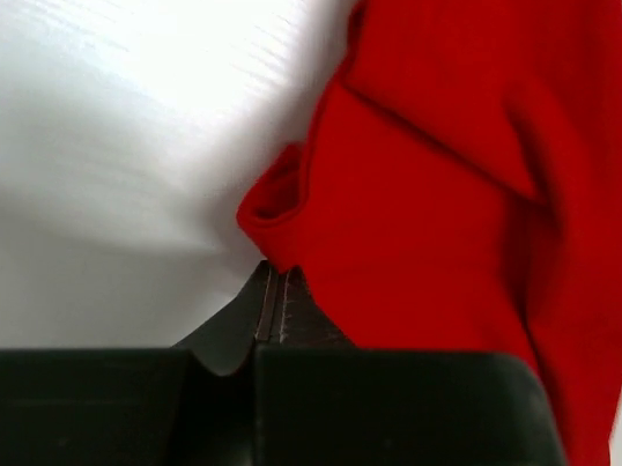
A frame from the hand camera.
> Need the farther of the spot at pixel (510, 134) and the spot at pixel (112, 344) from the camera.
The spot at pixel (510, 134).
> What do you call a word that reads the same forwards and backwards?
A palindrome
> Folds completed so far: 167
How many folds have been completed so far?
167 folds
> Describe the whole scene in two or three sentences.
A piece of red fabric lies in loose folds on a pale, shiny surface. The dark jaws of a gripper reach in from the bottom of the view and meet a bunched-up edge of the fabric. The picture is a close-up and somewhat blurry.
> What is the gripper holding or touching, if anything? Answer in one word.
Fabric
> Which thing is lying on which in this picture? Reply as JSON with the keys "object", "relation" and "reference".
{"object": "red fabric", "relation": "on", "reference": "pale surface"}
